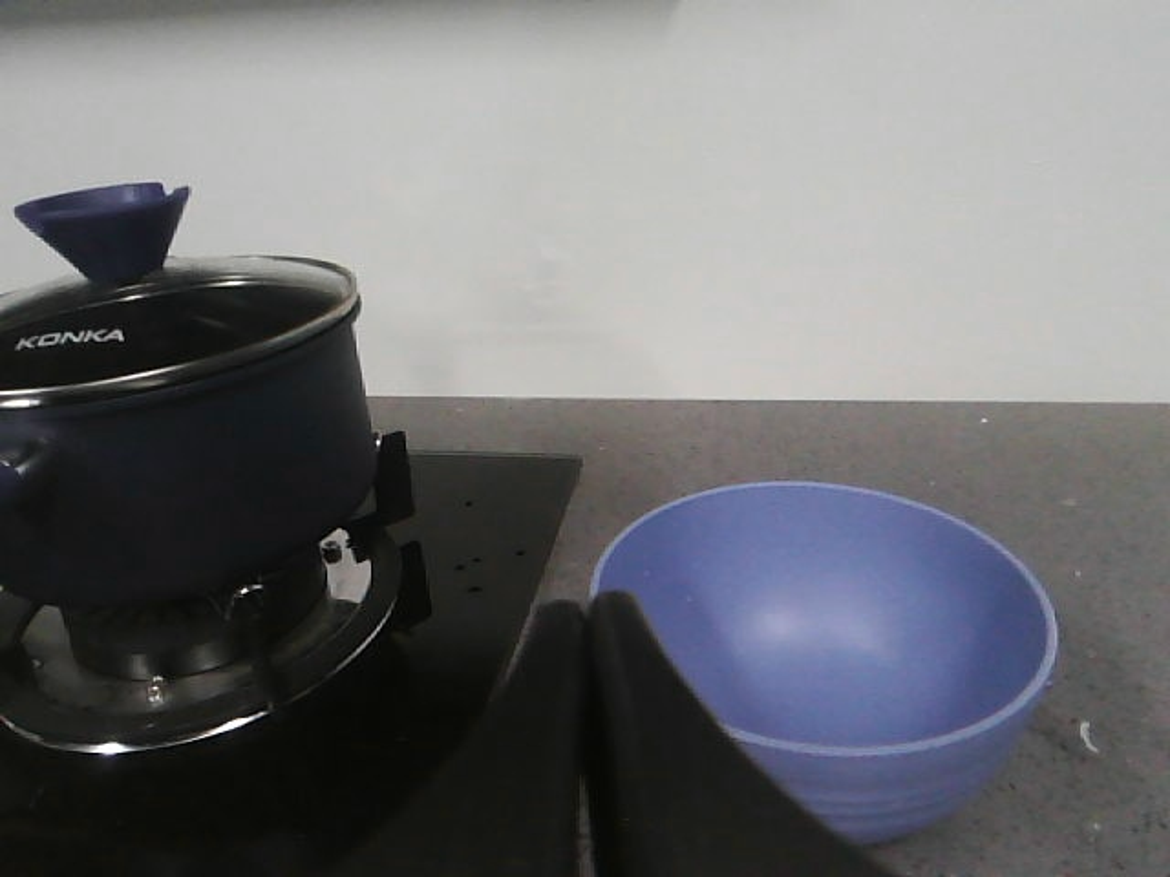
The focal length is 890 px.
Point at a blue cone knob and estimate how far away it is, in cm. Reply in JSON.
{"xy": [106, 225], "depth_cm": 33.8}
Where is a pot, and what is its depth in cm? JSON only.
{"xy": [174, 450], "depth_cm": 30.8}
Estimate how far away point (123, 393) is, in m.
0.294
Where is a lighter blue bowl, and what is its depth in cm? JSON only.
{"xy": [830, 638], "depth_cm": 36.5}
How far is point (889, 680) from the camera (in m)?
0.342
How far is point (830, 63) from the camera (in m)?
0.550
